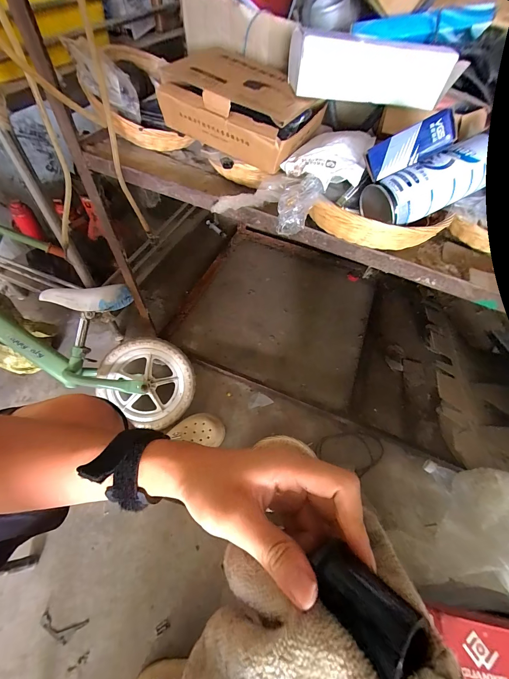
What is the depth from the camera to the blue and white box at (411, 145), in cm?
31.3
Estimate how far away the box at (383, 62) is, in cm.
36.8
